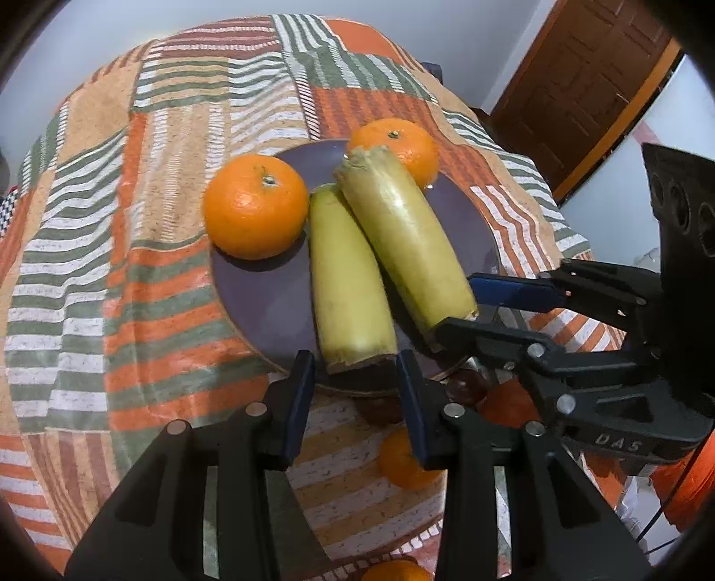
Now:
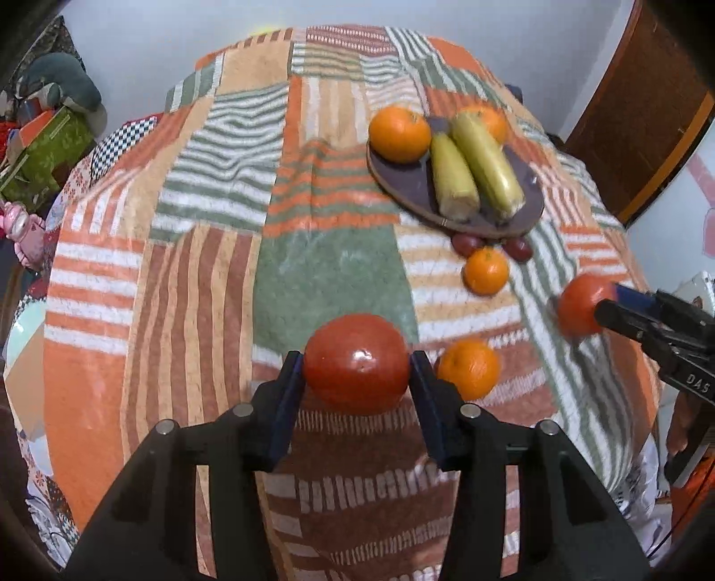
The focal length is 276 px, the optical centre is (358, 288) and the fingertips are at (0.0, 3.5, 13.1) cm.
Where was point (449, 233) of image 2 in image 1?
[350, 398]
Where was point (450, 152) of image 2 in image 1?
[341, 239]
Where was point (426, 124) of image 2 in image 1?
[296, 183]
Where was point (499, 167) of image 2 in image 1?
[430, 262]
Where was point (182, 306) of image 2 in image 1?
out of view
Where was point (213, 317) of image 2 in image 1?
out of view
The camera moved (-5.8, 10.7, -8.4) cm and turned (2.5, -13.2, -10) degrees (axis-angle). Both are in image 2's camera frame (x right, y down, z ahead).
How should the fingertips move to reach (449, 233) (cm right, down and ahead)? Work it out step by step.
Same point in image 1: (350, 398)
Lens distortion: small
Without the rotation = (350, 398) rotated by (-2.5, 13.2, 10) degrees = (394, 416)
Shift in y = 416 − 233 = 183 px
Pixels from centre = 416 − 288 = 128 px
Depth = (focal length × move down − pixels from centre × move ahead) ÷ shift = (276 × 10.7 − 128 × (-8.4)) ÷ 183 = (2953.2 − (-1075.2)) ÷ 183 = 4028.4 ÷ 183 = 22.0 cm
Right of the camera ≈ 7.7 cm
Down from the camera ≈ -4.6 cm
From the fingertips = (right, down, depth) − fingertips = (7.7, -4.6, 22.0) − (0.0, 3.5, 13.1) = (7.7, -8.1, 8.9) cm
Between the fingers? no
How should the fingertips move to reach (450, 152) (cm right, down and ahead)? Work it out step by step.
Same point in image 1: (341, 239)
Lens distortion: too large to triangulate
Depth by eye ≈ 22.0 cm
Right of the camera ≈ 8.3 cm
Down from the camera ≈ -12.4 cm
From the fingertips = (right, down, depth) − fingertips = (8.3, -12.4, 22.0) − (0.0, 3.5, 13.1) = (8.3, -15.9, 8.9) cm
Between the fingers? no
